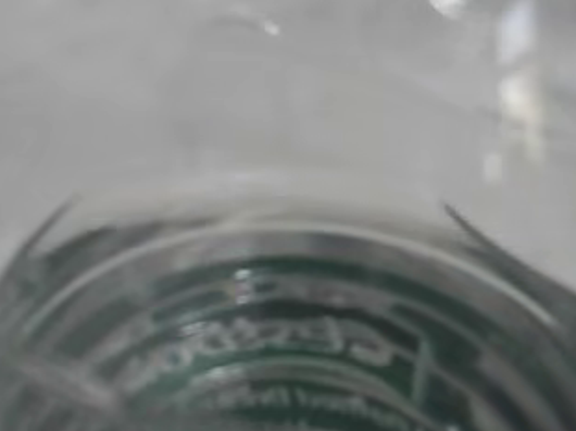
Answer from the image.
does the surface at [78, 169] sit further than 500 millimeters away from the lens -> no
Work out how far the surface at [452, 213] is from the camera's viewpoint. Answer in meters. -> 0.318
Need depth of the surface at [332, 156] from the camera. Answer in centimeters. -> 34.0
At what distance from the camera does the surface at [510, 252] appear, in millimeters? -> 301
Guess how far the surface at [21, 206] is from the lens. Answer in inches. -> 11.4
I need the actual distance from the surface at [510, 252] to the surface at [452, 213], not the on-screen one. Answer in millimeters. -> 26
